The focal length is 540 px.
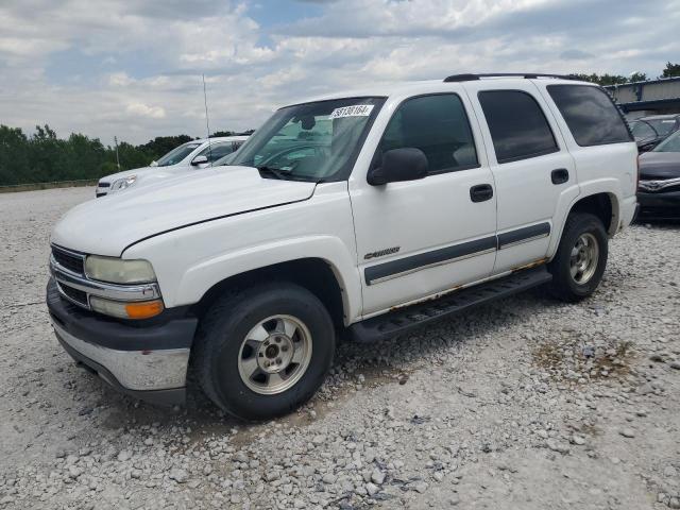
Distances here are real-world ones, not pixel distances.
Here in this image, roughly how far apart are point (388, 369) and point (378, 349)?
1.11 ft

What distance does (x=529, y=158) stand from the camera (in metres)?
4.23

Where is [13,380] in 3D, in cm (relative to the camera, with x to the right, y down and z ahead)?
(-238, 92, 395)

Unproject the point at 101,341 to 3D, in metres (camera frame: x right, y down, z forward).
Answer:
(-1.24, 0.45, 2.82)

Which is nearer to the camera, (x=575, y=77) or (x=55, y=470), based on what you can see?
(x=55, y=470)

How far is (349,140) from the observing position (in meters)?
3.48

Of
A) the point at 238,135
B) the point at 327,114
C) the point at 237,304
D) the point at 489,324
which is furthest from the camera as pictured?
the point at 238,135

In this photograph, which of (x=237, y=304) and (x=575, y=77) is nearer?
(x=237, y=304)

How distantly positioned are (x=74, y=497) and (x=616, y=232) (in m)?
4.80

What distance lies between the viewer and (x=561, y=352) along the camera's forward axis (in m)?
3.98

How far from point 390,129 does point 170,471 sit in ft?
7.88

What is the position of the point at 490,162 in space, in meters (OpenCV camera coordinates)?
(1.10, -0.68, 3.96)

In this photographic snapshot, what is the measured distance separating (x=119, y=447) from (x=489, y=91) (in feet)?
11.5

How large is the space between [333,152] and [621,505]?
2.44m

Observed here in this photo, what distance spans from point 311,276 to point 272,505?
4.40 feet

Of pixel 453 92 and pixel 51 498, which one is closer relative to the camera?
pixel 51 498

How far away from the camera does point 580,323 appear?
446 cm

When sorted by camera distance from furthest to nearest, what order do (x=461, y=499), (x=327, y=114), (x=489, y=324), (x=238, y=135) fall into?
(x=238, y=135)
(x=489, y=324)
(x=327, y=114)
(x=461, y=499)

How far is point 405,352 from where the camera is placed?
413 centimetres

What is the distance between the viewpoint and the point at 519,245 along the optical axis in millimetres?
4203

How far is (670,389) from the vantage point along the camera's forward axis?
3.38 m

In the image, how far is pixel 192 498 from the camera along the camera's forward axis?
2.65 meters

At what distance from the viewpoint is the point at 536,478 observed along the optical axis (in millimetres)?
2629
